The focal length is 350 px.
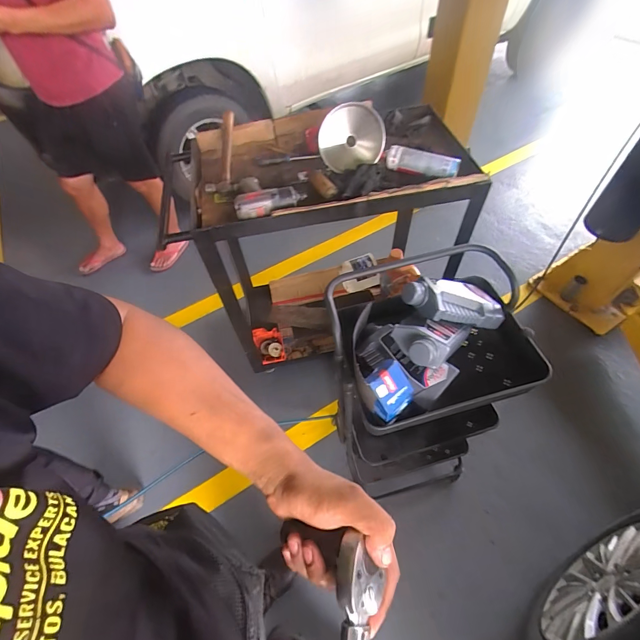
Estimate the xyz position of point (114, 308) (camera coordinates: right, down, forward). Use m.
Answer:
(-0.194, -0.011, 0.326)

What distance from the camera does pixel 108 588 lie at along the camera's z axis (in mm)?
211

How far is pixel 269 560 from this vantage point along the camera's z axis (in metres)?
1.08

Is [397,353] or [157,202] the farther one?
[157,202]

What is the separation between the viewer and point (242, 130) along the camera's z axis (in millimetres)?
1085

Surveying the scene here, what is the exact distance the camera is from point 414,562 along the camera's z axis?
1134 mm

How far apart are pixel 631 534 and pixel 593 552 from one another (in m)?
0.14

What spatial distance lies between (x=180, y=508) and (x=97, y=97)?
1483mm

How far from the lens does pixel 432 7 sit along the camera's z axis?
1.82 m

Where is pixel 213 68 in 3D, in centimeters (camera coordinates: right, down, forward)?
(-63.4, -150.0, 206.4)

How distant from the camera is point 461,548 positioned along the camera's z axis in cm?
113.9

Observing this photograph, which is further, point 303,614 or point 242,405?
point 303,614

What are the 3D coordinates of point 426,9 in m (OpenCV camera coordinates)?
(0.574, -1.673, 1.860)

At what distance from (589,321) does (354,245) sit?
1183 millimetres

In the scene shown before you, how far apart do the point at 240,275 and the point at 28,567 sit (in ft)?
5.15

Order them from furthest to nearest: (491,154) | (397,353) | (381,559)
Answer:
(491,154), (397,353), (381,559)

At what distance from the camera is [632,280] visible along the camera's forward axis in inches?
52.68

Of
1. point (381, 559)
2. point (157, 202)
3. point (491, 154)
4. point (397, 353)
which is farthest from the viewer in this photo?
point (491, 154)

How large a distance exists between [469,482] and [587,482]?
14.36 inches

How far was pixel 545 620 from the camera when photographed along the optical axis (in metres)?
0.89

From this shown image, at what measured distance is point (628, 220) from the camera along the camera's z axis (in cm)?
113.8

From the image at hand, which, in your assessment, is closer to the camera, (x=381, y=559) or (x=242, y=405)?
(x=381, y=559)

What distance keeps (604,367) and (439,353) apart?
4.098ft
